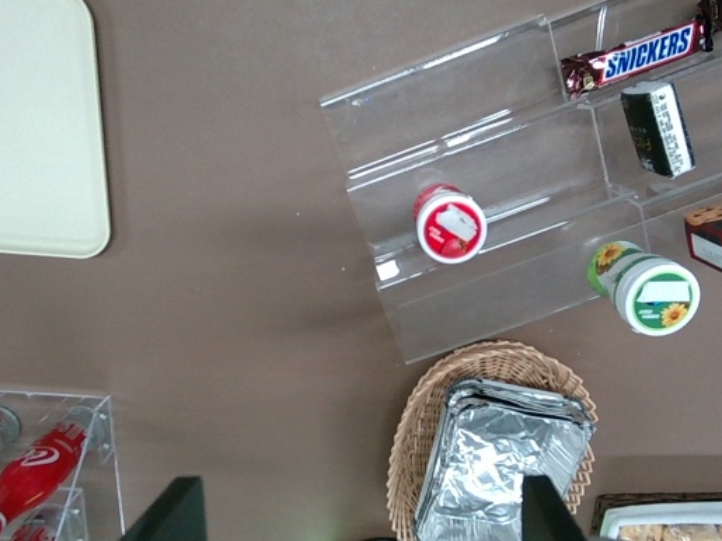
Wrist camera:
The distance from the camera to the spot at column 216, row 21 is 53.0 centimeters.
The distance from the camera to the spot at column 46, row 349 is 63.3 centimeters.
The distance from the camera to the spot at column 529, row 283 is 51.8 centimeters.
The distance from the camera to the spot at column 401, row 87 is 53.7 centimeters.
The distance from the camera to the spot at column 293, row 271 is 59.8 centimeters.
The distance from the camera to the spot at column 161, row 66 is 54.3 centimeters.
